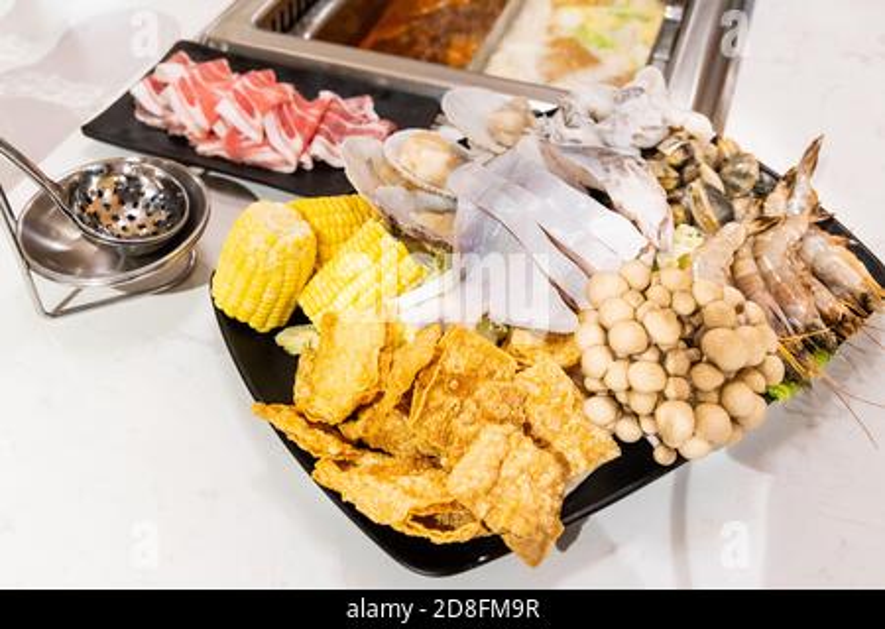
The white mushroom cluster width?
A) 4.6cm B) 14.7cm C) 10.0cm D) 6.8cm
C
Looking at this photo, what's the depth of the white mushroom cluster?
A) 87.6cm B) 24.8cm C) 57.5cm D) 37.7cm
C
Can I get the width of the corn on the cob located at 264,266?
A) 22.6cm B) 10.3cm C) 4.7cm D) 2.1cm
C
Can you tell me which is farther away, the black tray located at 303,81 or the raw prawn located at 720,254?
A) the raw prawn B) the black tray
B
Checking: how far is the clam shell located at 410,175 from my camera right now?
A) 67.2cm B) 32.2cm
A
